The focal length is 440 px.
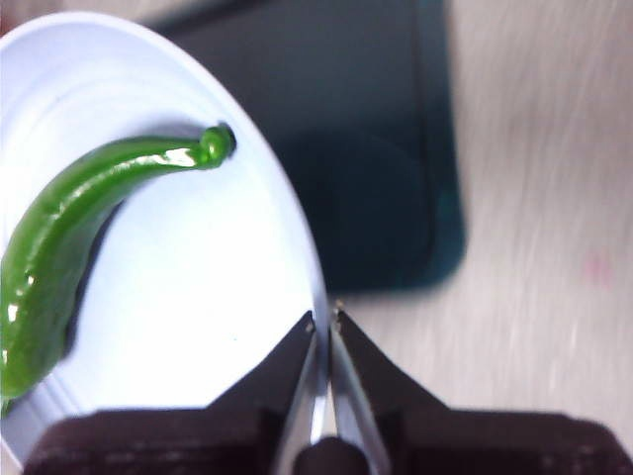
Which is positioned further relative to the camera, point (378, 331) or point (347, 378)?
point (378, 331)

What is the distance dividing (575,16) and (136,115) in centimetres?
17.3

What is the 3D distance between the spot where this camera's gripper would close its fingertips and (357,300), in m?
0.10

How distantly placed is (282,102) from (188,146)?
0.10 m

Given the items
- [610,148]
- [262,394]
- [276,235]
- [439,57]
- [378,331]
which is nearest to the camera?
[262,394]

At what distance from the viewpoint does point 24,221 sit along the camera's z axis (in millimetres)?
158

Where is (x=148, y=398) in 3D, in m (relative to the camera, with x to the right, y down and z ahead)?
(-0.069, 0.064, 0.177)

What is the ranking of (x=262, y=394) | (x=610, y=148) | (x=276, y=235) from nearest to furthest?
1. (x=262, y=394)
2. (x=276, y=235)
3. (x=610, y=148)

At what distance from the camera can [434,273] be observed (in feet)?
0.66

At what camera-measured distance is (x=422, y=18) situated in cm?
20.0

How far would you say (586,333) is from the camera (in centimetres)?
18.1

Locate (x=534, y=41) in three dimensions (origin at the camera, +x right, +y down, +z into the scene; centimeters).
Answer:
(8.7, -8.0, 18.5)

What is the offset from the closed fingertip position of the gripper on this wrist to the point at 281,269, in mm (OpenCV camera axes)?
(-15, -19, 23)

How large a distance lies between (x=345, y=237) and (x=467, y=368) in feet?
0.27

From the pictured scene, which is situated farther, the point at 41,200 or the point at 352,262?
the point at 352,262

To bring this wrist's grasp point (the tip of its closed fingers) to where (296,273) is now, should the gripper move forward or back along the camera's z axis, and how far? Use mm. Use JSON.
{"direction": "forward", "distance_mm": 20}

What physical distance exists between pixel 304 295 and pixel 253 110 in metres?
0.13

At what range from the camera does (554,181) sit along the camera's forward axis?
184 millimetres

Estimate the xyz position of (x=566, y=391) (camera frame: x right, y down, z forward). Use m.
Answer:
(0.099, 0.064, 0.184)

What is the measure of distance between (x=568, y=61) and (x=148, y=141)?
164 millimetres

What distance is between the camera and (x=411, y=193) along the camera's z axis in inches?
8.01

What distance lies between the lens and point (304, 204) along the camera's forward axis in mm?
228

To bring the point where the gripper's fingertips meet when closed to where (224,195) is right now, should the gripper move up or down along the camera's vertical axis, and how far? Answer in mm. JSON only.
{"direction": "up", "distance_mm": 43}

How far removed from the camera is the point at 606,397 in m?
0.18

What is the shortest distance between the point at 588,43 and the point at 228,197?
153mm

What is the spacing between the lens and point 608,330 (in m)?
0.18
